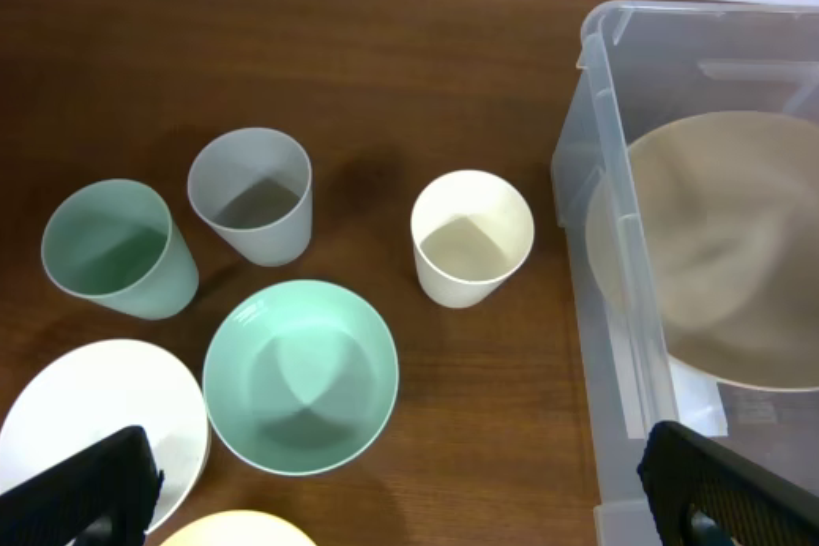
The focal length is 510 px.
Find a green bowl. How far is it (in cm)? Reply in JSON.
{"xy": [300, 363], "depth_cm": 36.3}
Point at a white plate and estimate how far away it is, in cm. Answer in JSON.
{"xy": [117, 385], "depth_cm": 33.4}
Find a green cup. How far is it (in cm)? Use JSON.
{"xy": [117, 261], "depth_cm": 36.5}
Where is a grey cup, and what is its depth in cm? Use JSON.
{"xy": [251, 169], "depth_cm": 36.8}
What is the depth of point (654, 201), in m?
0.37
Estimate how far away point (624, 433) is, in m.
0.31
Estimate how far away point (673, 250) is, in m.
0.37
